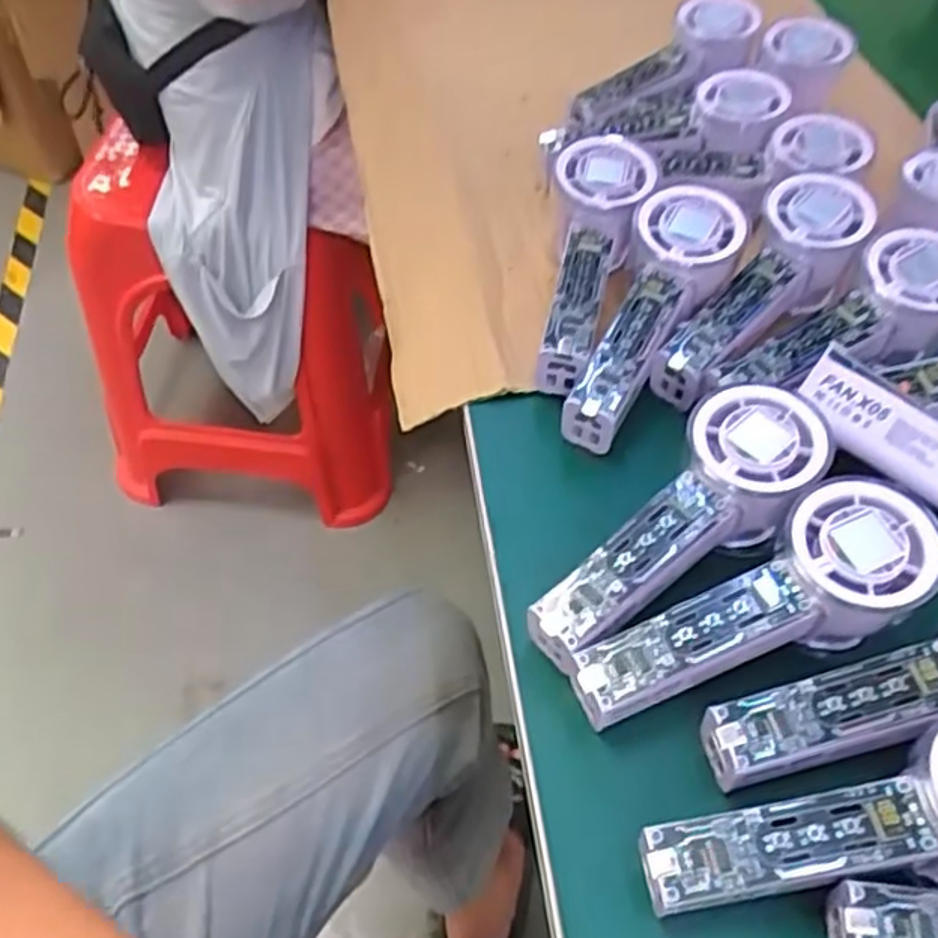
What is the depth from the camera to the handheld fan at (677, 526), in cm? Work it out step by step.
Edge pixels: (798, 396), (560, 672)
Actual span across the line of sight ≈ 15.3 cm
Span in the image = √((798 − 560)² + (672 − 396)²) = 364 px
Focal length ≈ 880 px
Distance = focal length × actual span / span in the image = 880 × 15.3 / 364 = 37.0 cm
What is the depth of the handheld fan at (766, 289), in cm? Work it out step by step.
Edge pixels: (844, 177), (683, 411)
Actual span across the line of sight ≈ 14.8 cm
Span in the image = √((844 − 683)² + (411 − 177)²) = 284 px
Distance = focal length × actual span / span in the image = 880 × 14.8 / 284 = 45.9 cm
